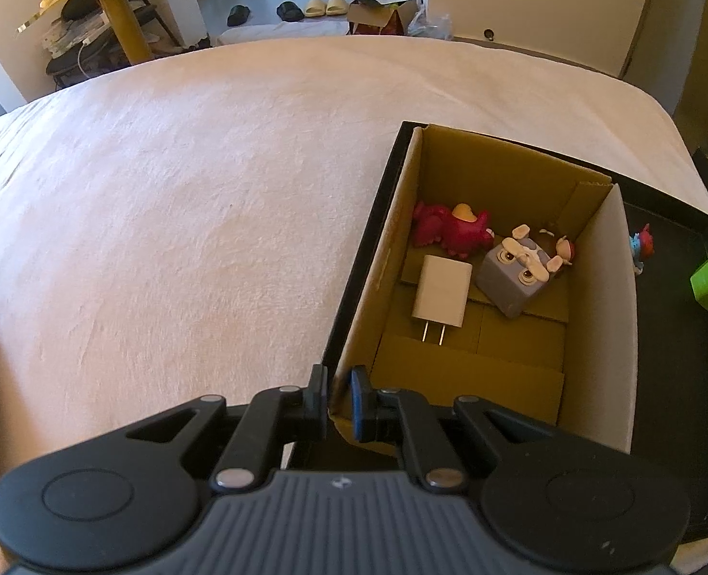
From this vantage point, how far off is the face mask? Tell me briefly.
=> This photo doesn't show any face mask.
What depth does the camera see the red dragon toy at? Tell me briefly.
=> The red dragon toy sits about 24.8 centimetres away.
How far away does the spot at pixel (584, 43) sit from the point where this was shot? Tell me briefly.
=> It's about 97.4 centimetres away.
